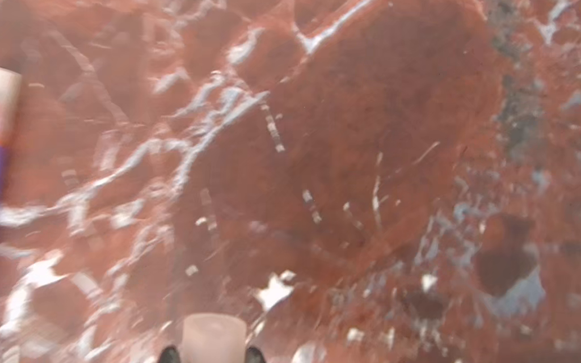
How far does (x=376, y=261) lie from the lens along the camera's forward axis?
0.147 metres

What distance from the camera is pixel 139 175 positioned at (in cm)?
15.7

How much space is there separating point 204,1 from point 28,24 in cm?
9.7

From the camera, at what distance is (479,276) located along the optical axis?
14.4 centimetres

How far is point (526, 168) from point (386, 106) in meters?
0.046

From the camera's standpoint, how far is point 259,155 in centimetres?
15.3

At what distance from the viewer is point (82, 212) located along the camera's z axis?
0.521ft

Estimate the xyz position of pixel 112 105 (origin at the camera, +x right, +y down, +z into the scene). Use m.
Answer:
(-0.082, -0.032, 0.161)

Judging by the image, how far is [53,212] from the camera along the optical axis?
0.160m

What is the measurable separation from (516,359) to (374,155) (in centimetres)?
7.1

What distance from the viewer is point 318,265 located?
148 mm

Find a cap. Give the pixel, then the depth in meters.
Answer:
(213, 334), 0.094 meters

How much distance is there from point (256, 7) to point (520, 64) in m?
0.096

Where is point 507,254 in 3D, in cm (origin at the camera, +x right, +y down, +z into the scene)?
(6.7, 2.1, 14.4)

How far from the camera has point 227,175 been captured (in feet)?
0.505
